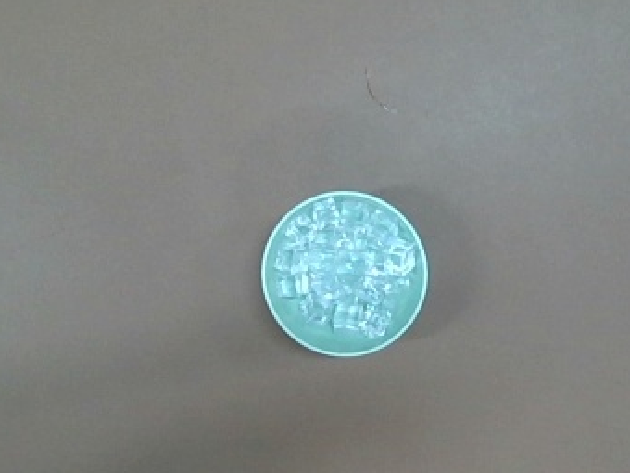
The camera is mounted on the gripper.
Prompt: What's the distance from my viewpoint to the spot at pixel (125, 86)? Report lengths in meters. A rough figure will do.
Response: around 0.65 meters

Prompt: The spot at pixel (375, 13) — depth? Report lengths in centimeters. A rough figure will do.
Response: around 62 centimeters

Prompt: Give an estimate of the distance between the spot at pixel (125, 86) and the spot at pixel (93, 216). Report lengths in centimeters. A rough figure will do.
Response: around 12 centimeters

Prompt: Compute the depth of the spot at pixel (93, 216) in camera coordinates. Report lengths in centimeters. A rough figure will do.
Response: around 66 centimeters

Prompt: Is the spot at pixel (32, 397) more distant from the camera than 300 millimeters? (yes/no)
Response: yes

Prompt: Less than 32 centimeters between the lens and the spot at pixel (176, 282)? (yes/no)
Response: no

